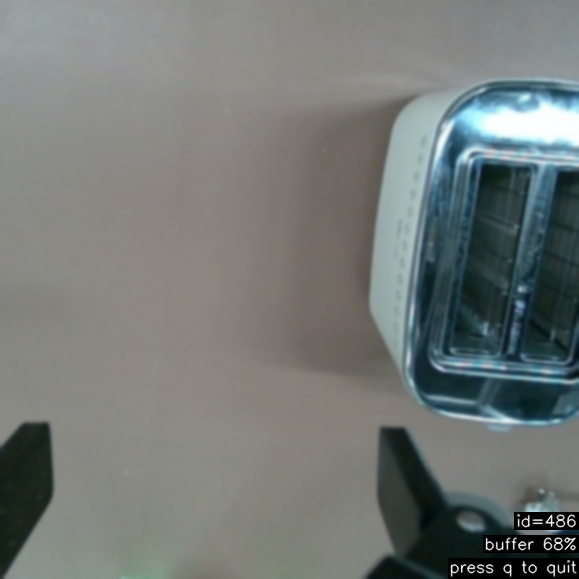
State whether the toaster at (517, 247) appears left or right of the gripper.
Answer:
right
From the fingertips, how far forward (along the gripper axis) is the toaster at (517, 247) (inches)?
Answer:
9.0
